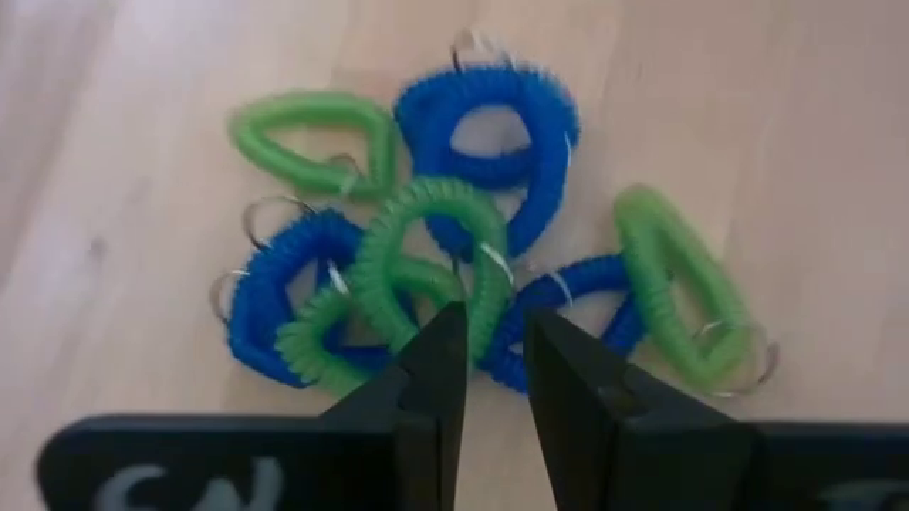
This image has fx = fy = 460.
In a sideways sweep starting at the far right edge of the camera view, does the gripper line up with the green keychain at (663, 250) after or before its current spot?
before
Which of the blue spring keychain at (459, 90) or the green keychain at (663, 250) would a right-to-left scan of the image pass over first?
the green keychain
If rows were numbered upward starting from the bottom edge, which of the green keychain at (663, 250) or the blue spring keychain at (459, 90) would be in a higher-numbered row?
the blue spring keychain
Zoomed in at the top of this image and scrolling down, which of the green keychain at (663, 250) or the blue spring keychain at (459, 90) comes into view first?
the blue spring keychain
